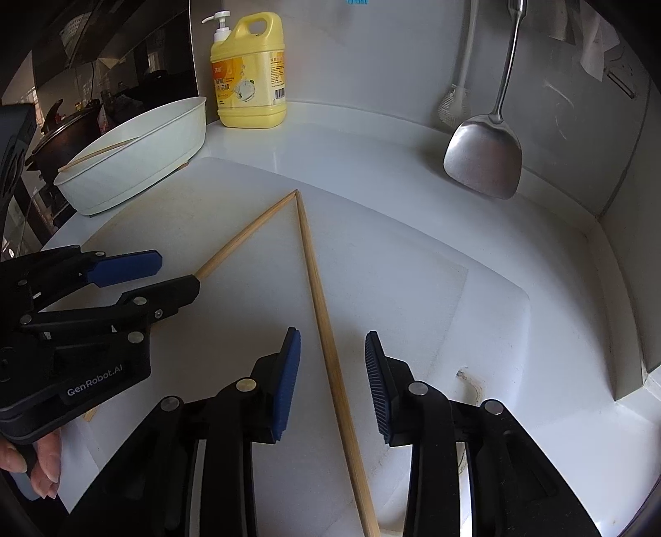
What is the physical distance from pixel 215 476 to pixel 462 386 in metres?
0.124

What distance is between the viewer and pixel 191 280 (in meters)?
0.132

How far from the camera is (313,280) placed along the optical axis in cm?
15.5

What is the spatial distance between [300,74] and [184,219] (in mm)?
342

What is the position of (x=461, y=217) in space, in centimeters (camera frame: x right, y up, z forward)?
(12.8, 6.4, 22.3)

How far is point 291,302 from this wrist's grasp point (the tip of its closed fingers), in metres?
0.038

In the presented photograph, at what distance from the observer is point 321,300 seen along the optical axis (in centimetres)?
14.7

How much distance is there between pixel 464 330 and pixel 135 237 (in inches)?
10.82

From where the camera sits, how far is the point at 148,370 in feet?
0.241

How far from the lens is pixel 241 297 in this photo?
0.145 metres

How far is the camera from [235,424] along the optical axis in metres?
0.057

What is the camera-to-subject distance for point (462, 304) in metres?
0.148

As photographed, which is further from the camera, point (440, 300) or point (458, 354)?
point (440, 300)

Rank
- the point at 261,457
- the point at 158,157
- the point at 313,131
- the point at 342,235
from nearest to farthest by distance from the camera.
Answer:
the point at 261,457 < the point at 342,235 < the point at 158,157 < the point at 313,131

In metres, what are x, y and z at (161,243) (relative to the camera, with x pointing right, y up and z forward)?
(-0.142, 0.032, 0.175)

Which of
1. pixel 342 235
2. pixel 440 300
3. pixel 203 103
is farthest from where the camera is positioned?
pixel 203 103

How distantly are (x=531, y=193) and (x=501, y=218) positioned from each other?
121 mm

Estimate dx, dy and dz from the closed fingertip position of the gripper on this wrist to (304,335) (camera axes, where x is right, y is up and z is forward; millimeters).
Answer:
(-16, 8, 3)

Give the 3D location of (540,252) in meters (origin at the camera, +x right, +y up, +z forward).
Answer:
(0.220, 0.031, 0.202)

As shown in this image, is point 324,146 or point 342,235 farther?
point 324,146

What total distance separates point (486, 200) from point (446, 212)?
79mm

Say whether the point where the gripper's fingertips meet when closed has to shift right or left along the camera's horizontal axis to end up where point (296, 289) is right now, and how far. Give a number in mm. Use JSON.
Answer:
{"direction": "left", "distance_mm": 23}

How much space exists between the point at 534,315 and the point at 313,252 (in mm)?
181

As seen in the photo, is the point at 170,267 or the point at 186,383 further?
the point at 170,267

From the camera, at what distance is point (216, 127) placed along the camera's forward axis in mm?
394

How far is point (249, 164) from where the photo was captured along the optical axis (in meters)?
0.275

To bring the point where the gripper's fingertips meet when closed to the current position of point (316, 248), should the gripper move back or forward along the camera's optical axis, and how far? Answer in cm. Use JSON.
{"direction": "forward", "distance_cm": 4.3}
